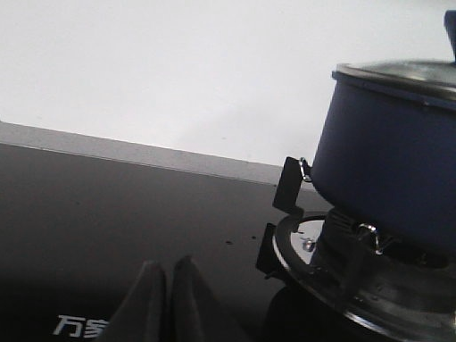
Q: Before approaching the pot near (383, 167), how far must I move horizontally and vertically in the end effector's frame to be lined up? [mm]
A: You'd move 132 millimeters to the right and 23 millimeters down.
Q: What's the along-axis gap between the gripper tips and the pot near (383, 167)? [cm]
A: Still 15.4 centimeters.
